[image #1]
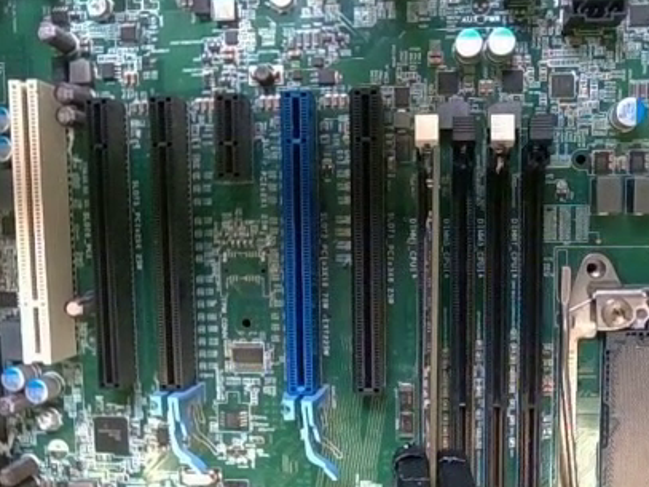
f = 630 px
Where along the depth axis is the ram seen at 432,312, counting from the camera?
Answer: roughly 0.184 m
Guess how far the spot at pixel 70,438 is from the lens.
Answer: roughly 0.212 m
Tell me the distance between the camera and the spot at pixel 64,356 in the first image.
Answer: roughly 0.202 m
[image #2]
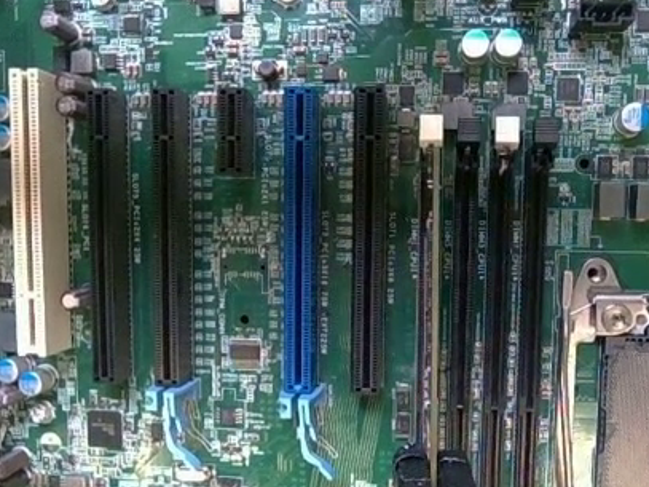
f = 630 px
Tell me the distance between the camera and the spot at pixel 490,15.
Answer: roughly 0.185 m
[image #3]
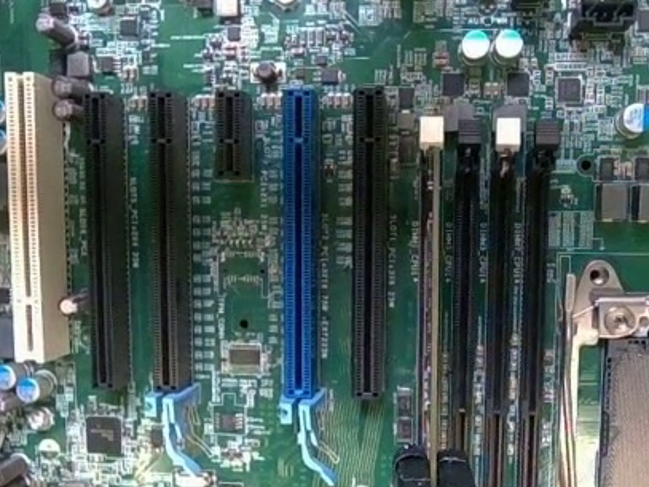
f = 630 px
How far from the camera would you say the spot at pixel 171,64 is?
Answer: roughly 0.199 m
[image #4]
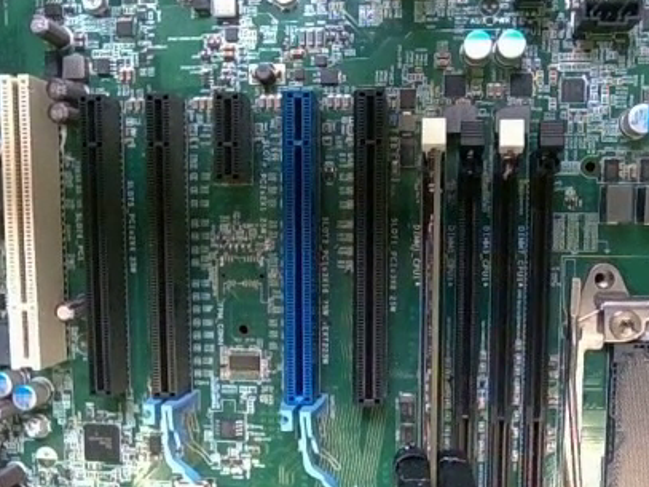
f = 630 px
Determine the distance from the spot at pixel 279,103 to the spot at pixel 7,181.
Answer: roughly 0.081 m
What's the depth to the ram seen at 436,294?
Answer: roughly 0.181 m
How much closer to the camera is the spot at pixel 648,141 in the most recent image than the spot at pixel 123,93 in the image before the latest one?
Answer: 0.029 m
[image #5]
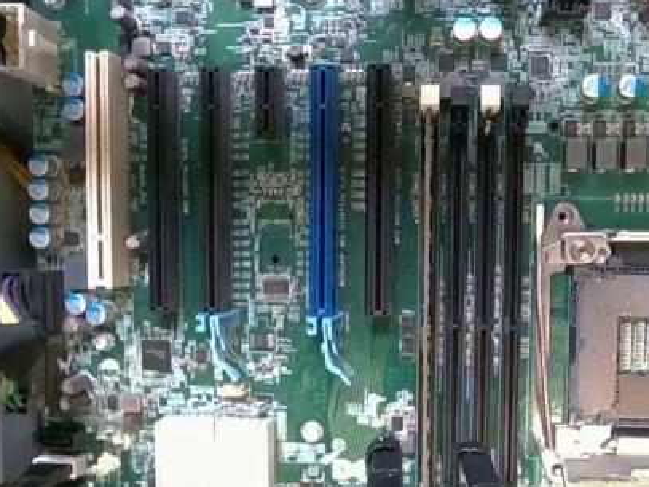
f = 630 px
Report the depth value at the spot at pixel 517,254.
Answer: roughly 0.223 m
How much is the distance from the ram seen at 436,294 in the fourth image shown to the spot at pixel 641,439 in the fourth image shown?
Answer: roughly 0.074 m
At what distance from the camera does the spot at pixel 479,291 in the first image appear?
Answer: roughly 0.185 m
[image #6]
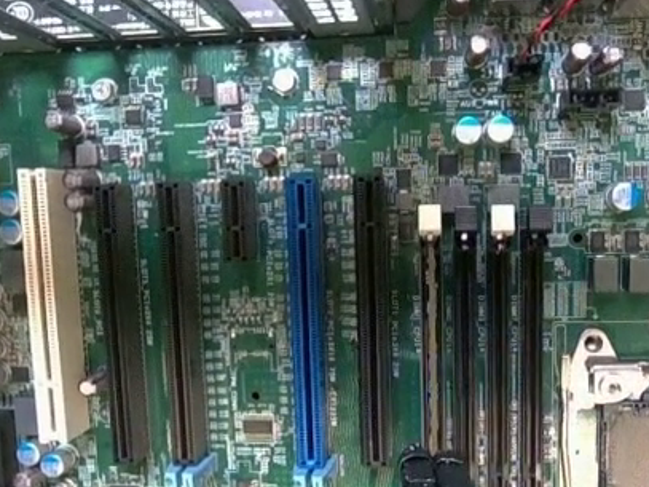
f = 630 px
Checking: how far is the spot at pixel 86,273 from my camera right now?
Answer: roughly 0.210 m
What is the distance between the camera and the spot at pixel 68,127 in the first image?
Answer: roughly 0.204 m
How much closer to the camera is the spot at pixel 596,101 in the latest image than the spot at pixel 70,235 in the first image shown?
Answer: 0.031 m
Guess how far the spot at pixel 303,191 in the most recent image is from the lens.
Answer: roughly 0.194 m
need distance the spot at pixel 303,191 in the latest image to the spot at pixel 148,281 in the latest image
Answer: roughly 0.060 m
